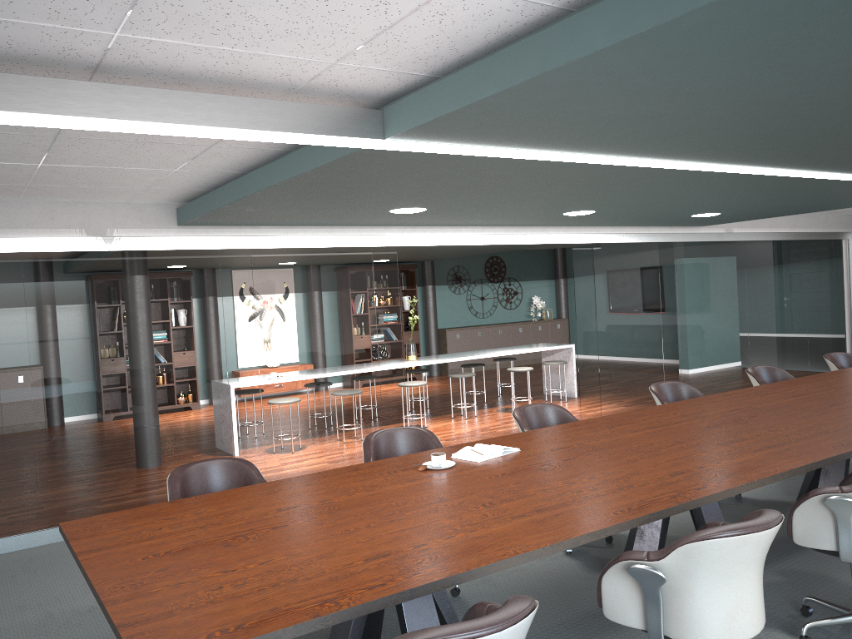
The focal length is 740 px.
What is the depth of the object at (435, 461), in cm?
322.1
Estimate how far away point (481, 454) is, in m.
3.405
